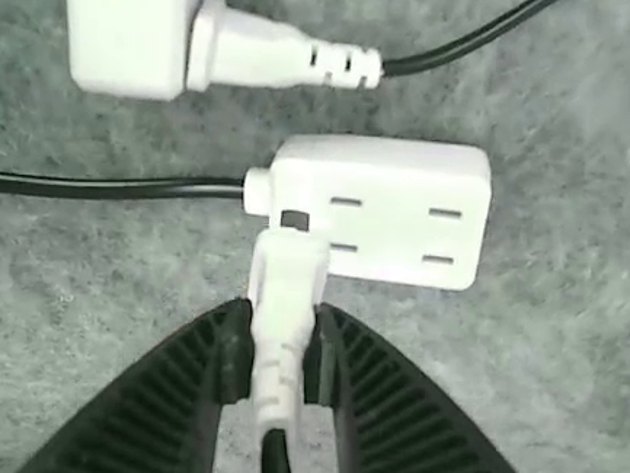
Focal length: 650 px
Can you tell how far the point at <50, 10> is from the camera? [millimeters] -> 146 mm
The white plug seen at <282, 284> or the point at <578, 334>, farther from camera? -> the point at <578, 334>
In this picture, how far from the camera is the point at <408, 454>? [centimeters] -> 8.5 cm
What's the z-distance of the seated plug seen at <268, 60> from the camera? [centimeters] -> 12.9 cm
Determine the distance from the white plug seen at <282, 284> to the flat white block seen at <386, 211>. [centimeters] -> 3.4 cm
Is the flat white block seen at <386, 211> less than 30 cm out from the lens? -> yep
